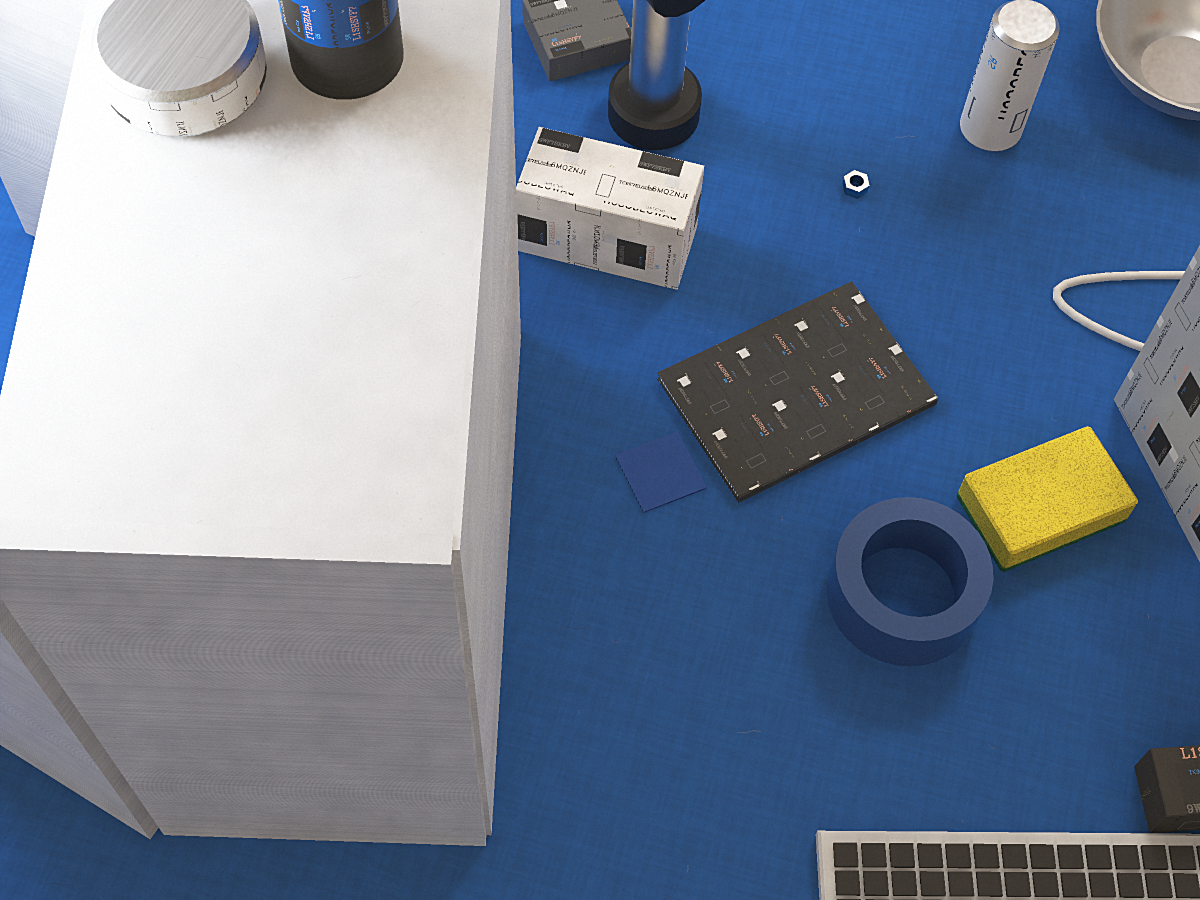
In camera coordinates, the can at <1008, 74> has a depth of 140 centimeters.
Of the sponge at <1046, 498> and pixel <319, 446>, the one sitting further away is the sponge at <1046, 498>.
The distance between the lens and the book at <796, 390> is 136 centimeters.
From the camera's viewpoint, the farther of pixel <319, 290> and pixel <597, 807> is pixel <597, 807>.
